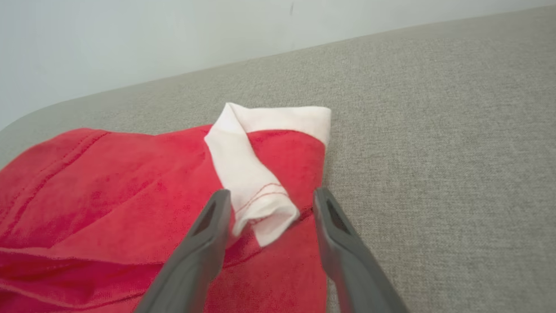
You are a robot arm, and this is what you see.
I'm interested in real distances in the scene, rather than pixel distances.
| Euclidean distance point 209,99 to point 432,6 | 35.1 cm |
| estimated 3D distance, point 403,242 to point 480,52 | 18.5 cm |
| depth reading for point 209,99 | 29.2 cm |
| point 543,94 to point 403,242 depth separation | 4.0 cm |
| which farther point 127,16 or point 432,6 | Point 127,16 |
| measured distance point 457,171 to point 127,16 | 56.9 cm |
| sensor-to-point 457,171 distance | 14.7 cm |
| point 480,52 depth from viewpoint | 22.2 cm |
